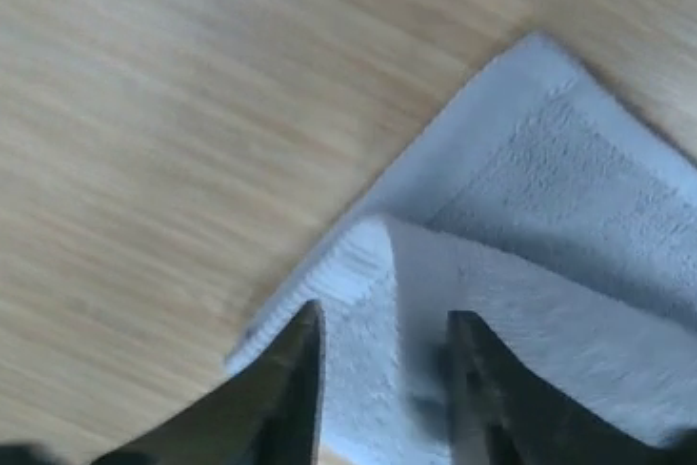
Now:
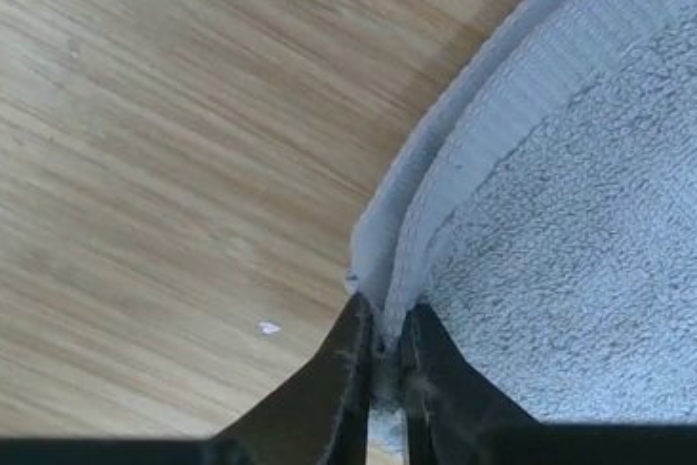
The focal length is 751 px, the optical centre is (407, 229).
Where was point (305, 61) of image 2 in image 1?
[237, 182]
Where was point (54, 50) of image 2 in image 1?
[70, 176]
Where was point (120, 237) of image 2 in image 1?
[130, 293]
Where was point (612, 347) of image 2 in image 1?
hidden
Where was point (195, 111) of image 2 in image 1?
[167, 214]
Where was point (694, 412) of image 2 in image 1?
hidden
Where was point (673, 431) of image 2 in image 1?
on the gripper
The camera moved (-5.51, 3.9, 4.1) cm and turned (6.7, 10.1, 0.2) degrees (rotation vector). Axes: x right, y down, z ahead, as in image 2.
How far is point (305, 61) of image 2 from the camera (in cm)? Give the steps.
In image 1: (237, 182)
Lens distortion: small
Without the rotation = (237, 182) rotated by (-6.7, -10.1, -0.2) degrees = (90, 271)
Disparity in x = 90 - 305 = -215 px
Pixels from centre = 90 - 407 = -317 px
Depth = (focal length · move right - pixels from centre · move ahead) / disparity = (751 · (-5.51) - (-317) · 4.1) / (-215) = (-4138.01 - (-1299.7)) / (-215) = -2838.31 / (-215) = 13.2 cm
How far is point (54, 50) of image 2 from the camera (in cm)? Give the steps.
In image 1: (70, 176)
Lens distortion: small
Without the rotation = (70, 176) rotated by (-6.7, -10.1, -0.2) degrees = (-104, 265)
Disparity in y = 265 - 50 = 215 px
Pixels from centre = 265 - 229 = 36 px
Depth = (focal length · move down - pixels from centre · move ahead) / disparity = (751 · 3.9 - 36 · 4.1) / 215 = (2928.9 - 147.6) / 215 = 2781.3 / 215 = 12.9 cm
